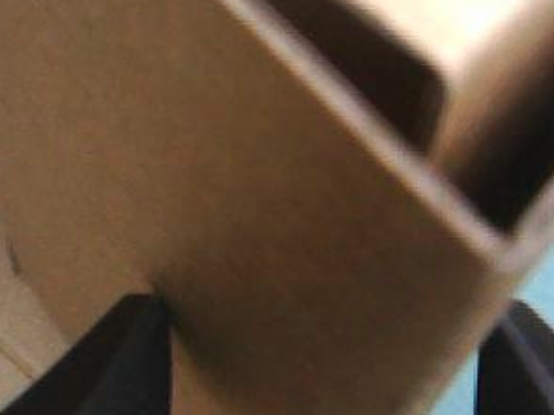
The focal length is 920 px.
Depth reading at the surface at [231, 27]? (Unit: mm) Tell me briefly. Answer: The depth at the surface at [231, 27] is 65 mm.
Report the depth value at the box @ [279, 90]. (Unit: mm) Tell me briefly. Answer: The box @ [279, 90] lies at roughly 66 mm from the camera.
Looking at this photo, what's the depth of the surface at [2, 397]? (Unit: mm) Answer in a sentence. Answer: The z-distance from the camera to the surface at [2, 397] is 236 mm.
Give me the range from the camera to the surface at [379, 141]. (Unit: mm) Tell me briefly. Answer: The surface at [379, 141] is at a depth of 62 mm.
